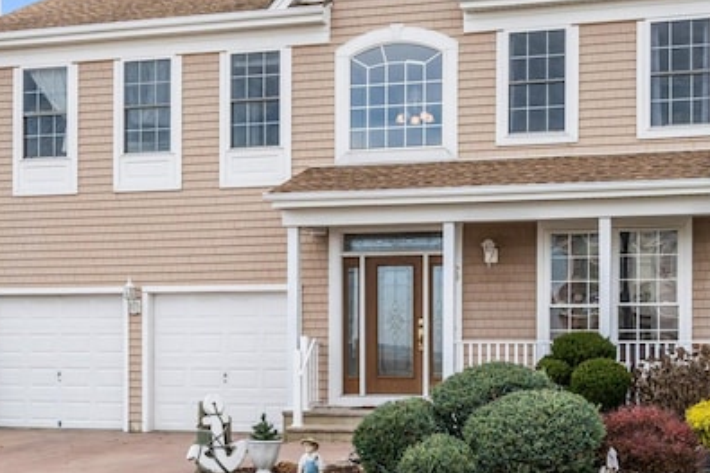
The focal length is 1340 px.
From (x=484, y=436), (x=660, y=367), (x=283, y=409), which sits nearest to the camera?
(x=484, y=436)

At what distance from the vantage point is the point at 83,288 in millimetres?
20589

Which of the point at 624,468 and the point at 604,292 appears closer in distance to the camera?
the point at 624,468

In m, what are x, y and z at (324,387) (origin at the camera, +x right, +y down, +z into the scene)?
(-0.43, 2.14, 19.00)

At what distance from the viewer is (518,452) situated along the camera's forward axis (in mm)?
9989

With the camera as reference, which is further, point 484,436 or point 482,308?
point 482,308

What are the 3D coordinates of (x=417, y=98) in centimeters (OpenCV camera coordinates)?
(90, -198, 1913)

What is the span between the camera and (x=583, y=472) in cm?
1014

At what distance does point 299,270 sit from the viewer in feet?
61.5

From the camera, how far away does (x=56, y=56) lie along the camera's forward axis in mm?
20824

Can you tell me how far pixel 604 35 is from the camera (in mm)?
18315

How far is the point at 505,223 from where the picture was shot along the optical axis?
60.6 ft

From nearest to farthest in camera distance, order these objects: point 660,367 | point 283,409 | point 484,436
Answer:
point 484,436
point 660,367
point 283,409

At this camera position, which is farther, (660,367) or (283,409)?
(283,409)

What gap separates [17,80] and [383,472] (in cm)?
1256

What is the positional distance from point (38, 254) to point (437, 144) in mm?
6589

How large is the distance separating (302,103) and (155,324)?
4075 mm

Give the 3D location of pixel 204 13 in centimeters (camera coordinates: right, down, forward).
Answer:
(-226, -333, 2002)

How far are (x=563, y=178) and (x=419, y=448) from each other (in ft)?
25.1

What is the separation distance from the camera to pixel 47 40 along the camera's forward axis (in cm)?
2070

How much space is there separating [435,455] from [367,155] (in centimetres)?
964

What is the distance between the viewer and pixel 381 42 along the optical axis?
19285 mm

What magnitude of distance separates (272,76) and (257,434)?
23.7 feet
